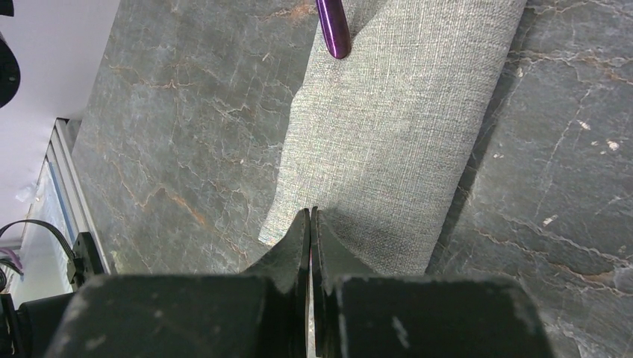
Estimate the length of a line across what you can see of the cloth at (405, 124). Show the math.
Actual size ~ 8.5 cm
Edges: (300, 89), (472, 147)
Size in the image = sqrt((472 - 300)**2 + (147 - 89)**2) = 182 px
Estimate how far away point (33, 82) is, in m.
0.44
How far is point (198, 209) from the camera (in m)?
0.26
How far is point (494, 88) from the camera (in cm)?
13.2
